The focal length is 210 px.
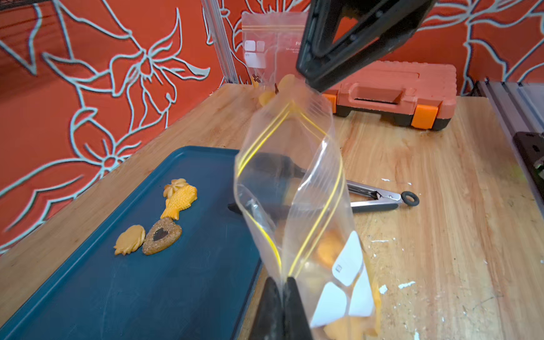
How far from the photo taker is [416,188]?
0.982 ft

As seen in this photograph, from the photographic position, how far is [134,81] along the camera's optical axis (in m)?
0.518

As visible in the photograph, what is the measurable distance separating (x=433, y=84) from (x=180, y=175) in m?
0.512

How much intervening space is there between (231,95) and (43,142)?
0.415m

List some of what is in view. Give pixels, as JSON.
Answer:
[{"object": "clear resealable bag", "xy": [292, 182]}]

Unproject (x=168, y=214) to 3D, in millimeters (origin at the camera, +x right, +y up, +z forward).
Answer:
(-157, -63, 331)

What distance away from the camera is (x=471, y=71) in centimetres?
47.5

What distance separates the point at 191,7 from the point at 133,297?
2.256 ft

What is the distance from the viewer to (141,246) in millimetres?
310

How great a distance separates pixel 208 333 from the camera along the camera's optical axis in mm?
220

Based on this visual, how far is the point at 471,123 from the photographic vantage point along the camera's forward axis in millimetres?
372

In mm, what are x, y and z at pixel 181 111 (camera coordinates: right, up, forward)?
(-267, 165, 643)

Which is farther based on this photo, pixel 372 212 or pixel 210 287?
pixel 372 212

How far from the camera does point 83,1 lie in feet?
1.359

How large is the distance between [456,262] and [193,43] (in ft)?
2.494

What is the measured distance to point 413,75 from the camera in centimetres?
42.7

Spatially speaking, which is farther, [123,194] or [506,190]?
[123,194]

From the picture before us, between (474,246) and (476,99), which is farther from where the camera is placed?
(476,99)
